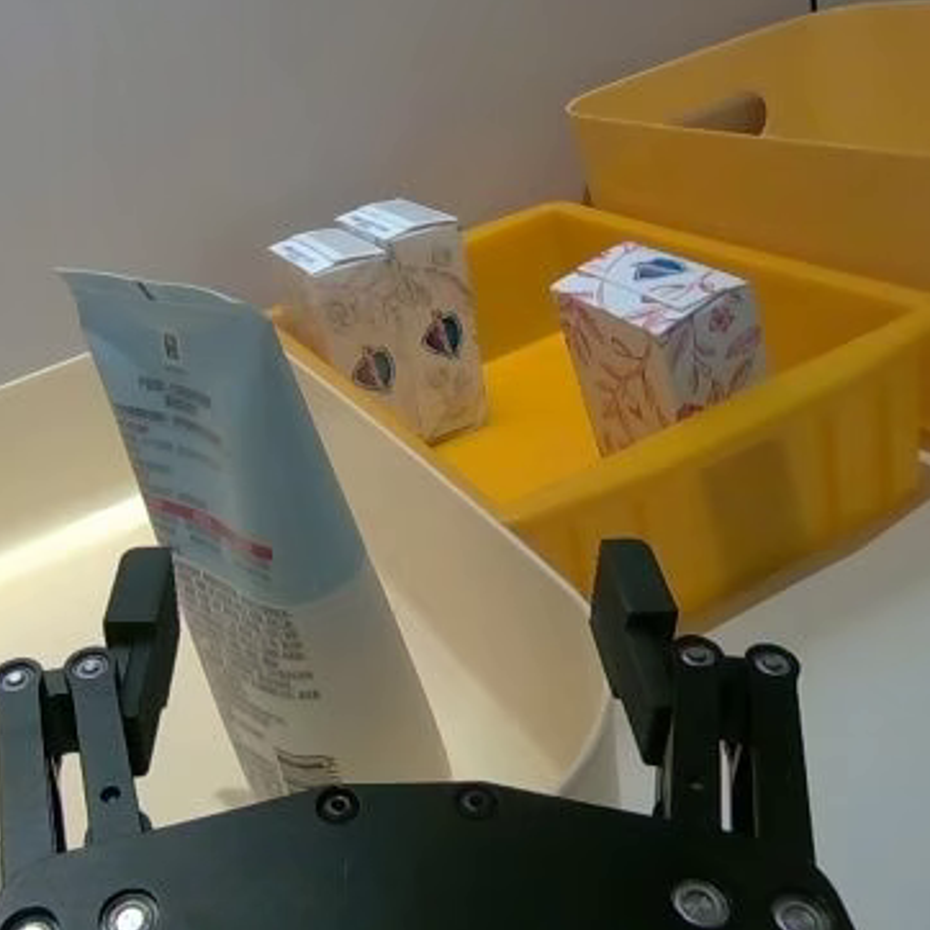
The small white carton at column 658, row 327 measures 0.062 meters across.
The actual distance between the small white carton at column 658, row 327 and the small yellow bin at column 756, row 481 is close to 0.061 meters.
